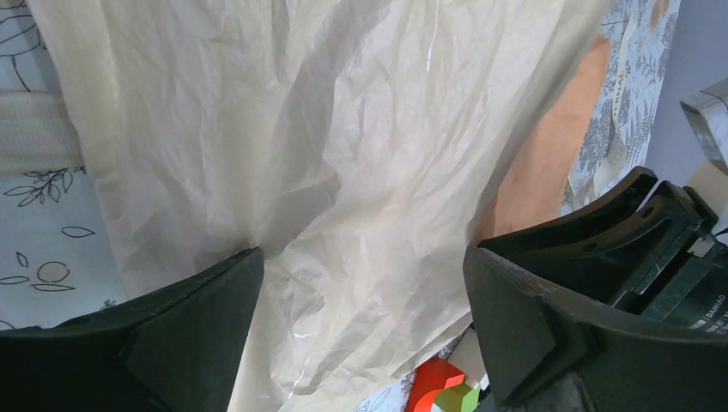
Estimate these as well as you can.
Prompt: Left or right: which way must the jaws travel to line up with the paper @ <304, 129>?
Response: left

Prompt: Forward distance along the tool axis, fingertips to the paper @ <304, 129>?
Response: 0.038 m

